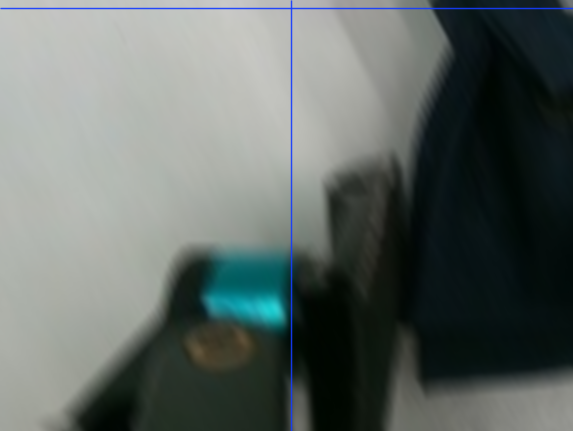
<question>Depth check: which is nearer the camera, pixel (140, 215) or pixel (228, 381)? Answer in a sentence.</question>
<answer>It's pixel (228, 381).</answer>
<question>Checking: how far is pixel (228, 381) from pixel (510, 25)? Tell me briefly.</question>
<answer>5.3 cm</answer>
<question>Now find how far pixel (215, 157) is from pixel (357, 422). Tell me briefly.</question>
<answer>approx 5.4 cm</answer>
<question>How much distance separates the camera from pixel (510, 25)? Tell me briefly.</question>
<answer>Looks like 8.5 cm.</answer>
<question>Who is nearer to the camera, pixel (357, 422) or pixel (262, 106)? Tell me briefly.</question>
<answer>Closer: pixel (357, 422)</answer>
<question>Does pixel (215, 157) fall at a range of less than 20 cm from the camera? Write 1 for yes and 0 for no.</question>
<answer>1</answer>
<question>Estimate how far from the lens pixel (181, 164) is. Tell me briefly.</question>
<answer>Looks like 11.4 cm.</answer>
